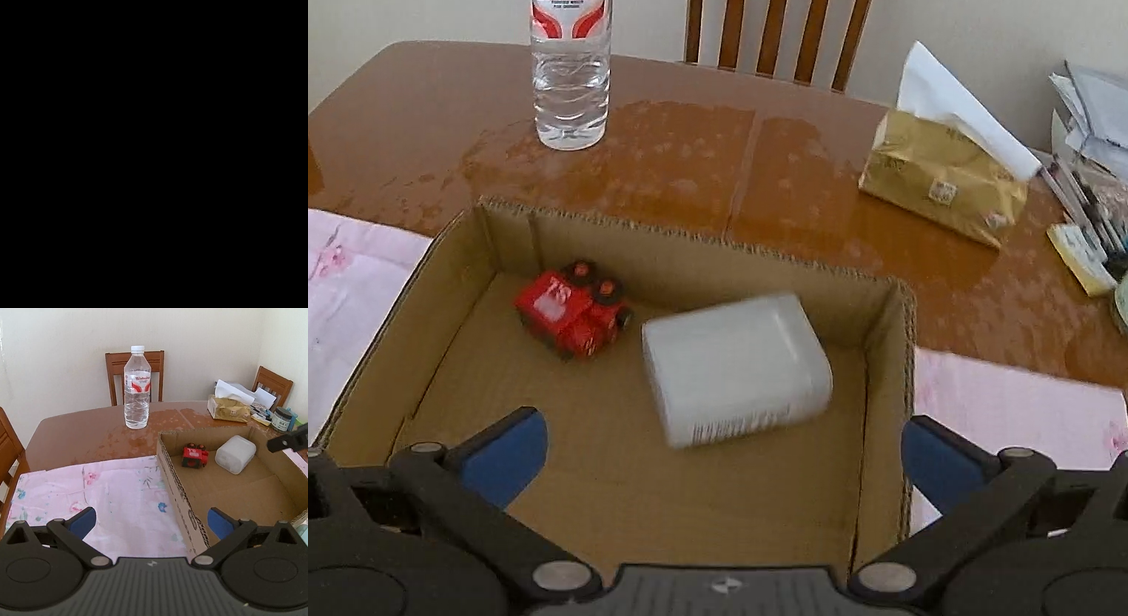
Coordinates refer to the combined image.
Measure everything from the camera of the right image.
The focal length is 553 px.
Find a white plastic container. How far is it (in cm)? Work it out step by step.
Location: (737, 368)
Edge pixels: (652, 388), (823, 349)
Apparent size = sqrt((823 - 652)**2 + (388 - 349)**2) = 175 px
Actual size ~ 8.5 cm
Depth = focal length * actual size / apparent size = 553 * 8.5 / 175 = 26.9 cm
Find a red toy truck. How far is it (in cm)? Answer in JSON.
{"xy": [574, 316], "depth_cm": 28.1}
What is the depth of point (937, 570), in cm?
5.7
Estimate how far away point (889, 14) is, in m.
1.026
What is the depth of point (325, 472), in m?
0.070
